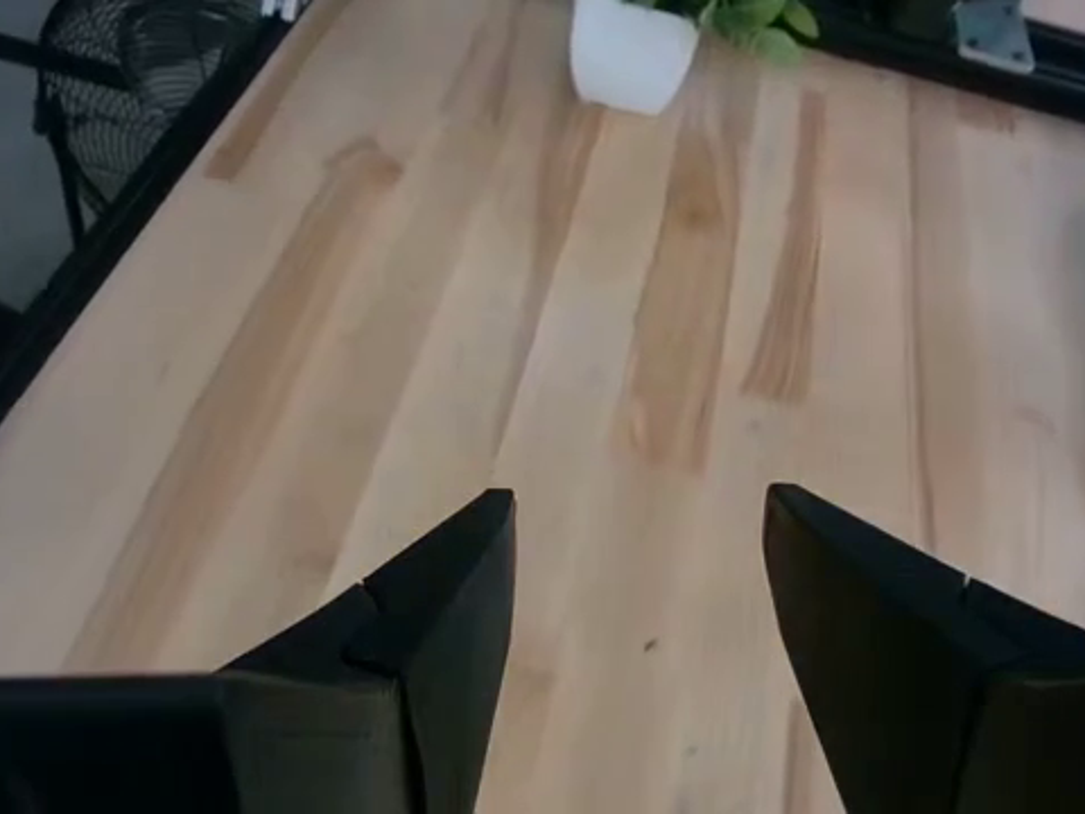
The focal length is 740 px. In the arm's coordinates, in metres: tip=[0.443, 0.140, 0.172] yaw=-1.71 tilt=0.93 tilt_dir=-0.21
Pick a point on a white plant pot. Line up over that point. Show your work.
White plant pot: pixel (631, 53)
Going straight down, the gripper lands at: (570, 731)
Error right in the image ~ 0.023 m
Error up in the image ~ 0.324 m
Image right, in the arm's axes = (cos(yaw), sin(yaw)) = (cos(-1.71), sin(-1.71)) = (-0.139, -0.990)
Image up, in the arm's axes = (-sin(yaw), cos(yaw)) = (0.990, -0.139)
Move = error right * image right + error up * image up = 0.023 * (-0.139, -0.990) + 0.324 * (0.990, -0.139) = (0.318, -0.068) m
Goal = tip + move = (0.443, 0.140) + (0.318, -0.068) = (0.761, 0.072) m
Distance to move = sqrt(0.318**2 + (-0.068)**2) = 0.325 m
Lined up already (within 0.02 m)? 0.325 >= 0.02, so no
